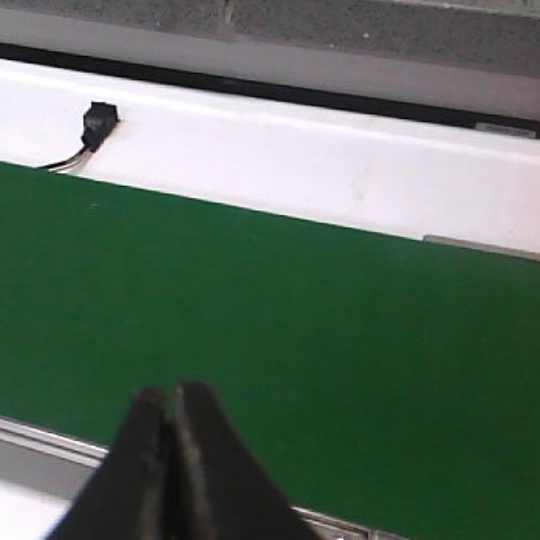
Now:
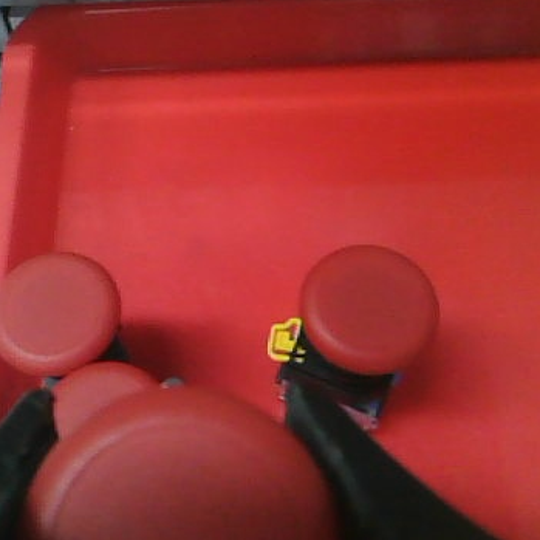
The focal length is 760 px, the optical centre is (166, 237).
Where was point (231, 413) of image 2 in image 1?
out of view
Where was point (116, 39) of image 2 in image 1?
out of view
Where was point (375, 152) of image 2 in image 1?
out of view
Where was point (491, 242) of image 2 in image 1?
out of view
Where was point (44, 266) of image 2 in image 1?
out of view
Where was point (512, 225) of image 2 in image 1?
out of view
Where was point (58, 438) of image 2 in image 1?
on the gripper
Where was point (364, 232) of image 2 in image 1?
out of view
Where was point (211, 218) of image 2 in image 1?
out of view
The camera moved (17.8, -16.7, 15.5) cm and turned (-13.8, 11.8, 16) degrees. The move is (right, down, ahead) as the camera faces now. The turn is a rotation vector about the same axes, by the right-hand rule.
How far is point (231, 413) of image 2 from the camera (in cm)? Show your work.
In image 1: out of view, so can't triangulate
Depth by eye ≈ 8.8 cm
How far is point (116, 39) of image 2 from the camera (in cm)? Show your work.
In image 1: out of view, so can't triangulate
Depth by eye ≈ 33.7 cm
